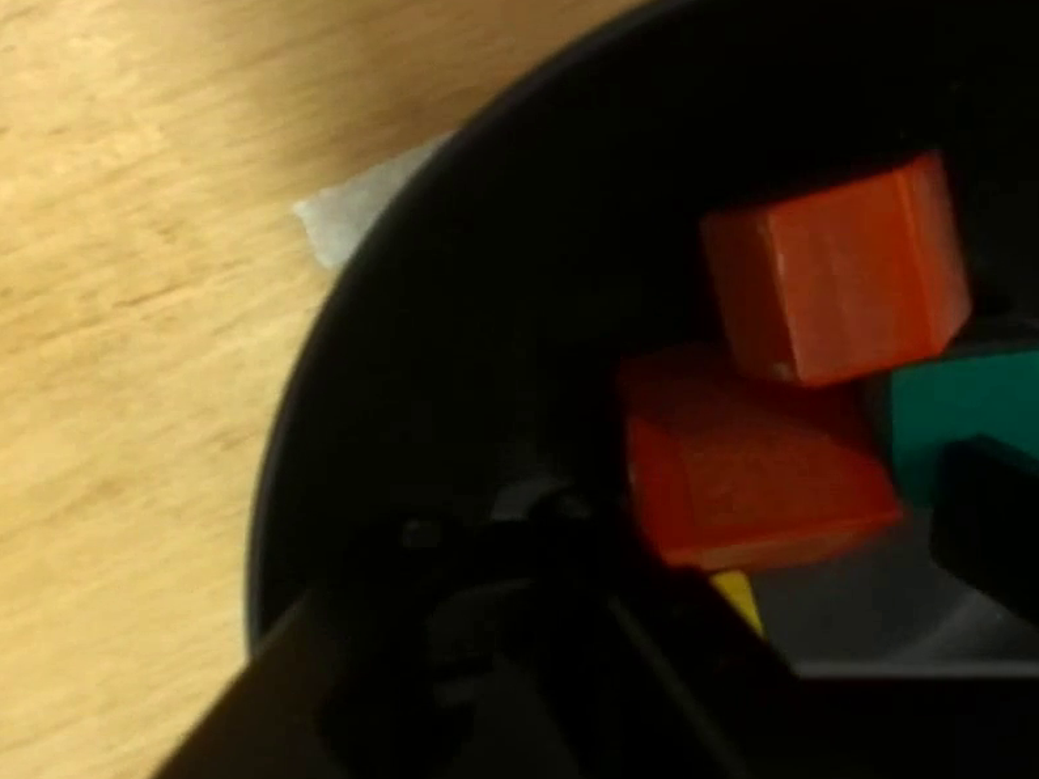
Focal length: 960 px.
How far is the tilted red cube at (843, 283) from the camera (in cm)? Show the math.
True size ≈ 2.7 cm
Edges: (817, 190), (868, 374)
Apparent size = √((868 − 817)² + (374 − 190)²) = 191 px
Distance = focal length × true size / apparent size = 960 × 2.7 / 191 = 13.6 cm
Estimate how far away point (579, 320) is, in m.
0.17
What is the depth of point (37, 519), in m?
0.18
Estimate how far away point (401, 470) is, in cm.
15.0
